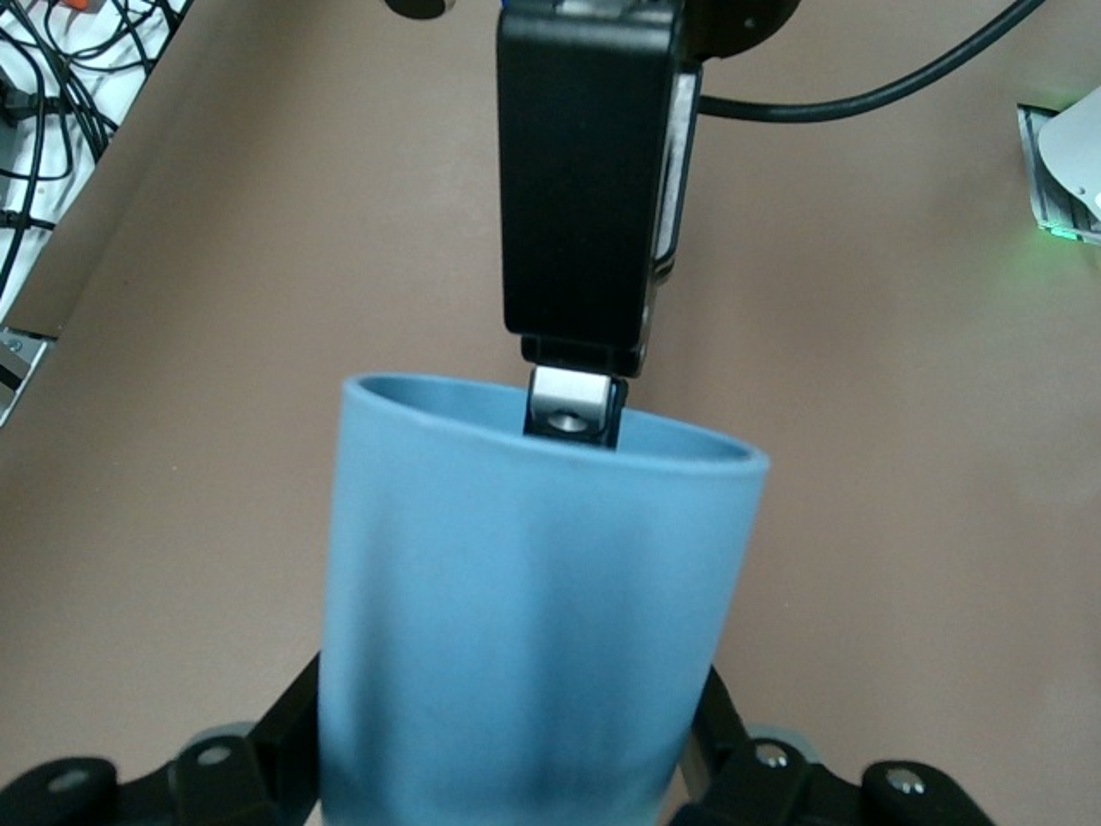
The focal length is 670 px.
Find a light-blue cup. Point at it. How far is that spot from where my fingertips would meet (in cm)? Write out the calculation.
Where the fingertips would meet: at (514, 672), depth ≈ 16.4 cm
Light-blue cup: at (528, 589), depth ≈ 14.0 cm
Forward = object depth - fingertip depth = 14.0 - 16.4 = -2.4 cm
Right of the fingertips ≈ 0.5 cm
Down from the fingertips ≈ -2.7 cm
Distance = sqrt(forward^2 + right^2 + down^2) = sqrt((-2.4)^2 + 0.5^2 + (-2.7)^2) = 3.6 cm
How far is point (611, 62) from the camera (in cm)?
13.2
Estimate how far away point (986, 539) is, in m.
0.571
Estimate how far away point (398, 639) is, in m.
0.147
